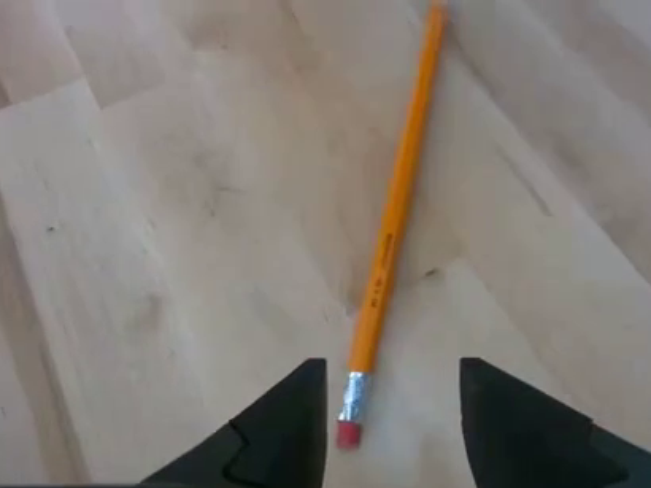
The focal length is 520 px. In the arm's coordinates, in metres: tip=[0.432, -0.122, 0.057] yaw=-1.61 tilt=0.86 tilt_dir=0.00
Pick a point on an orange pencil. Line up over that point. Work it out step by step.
Orange pencil: at (389, 223)
Going straight down, the gripper lands at: (389, 431)
Error right in the picture ≈ 0.001 m
Error up in the picture ≈ 0.066 m
Picture right, in the arm's axes = (cos(yaw), sin(yaw)) = (cos(-1.61), sin(-1.61)) = (-0.039, -0.999)
Picture up, in the arm's axes = (-sin(yaw), cos(yaw)) = (0.999, -0.039)
Move = error right · picture right + error up · picture up = 0.001 · (-0.039, -0.999) + 0.066 · (0.999, -0.039) = (0.066, -0.004) m
Goal = tip + move = (0.432, -0.122) + (0.066, -0.004) = (0.498, -0.126) m
Distance to move = √(0.066² + (-0.004)²) = 0.066 m
Already lined up (within 0.02 m)? 0.066 ≥ 0.02, so no
